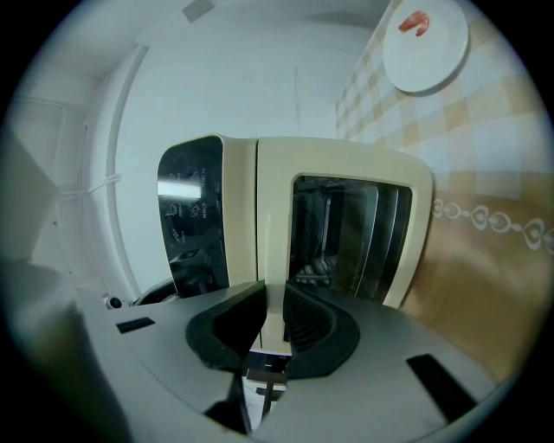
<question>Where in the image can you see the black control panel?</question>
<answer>(x=192, y=208)</answer>
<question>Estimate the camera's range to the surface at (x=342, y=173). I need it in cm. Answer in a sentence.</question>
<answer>The distance from the camera to the surface at (x=342, y=173) is 8.3 cm.</answer>
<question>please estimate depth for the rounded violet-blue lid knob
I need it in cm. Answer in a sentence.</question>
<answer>I'd need a view that shows the rounded violet-blue lid knob, and this one doesn't.</answer>
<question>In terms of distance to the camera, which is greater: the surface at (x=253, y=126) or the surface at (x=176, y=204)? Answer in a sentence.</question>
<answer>When the surface at (x=253, y=126) and the surface at (x=176, y=204) are compared by camera distance, the farther is the surface at (x=253, y=126).</answer>
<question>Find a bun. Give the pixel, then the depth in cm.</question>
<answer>I don't see the bun anywhere in the frame.</answer>
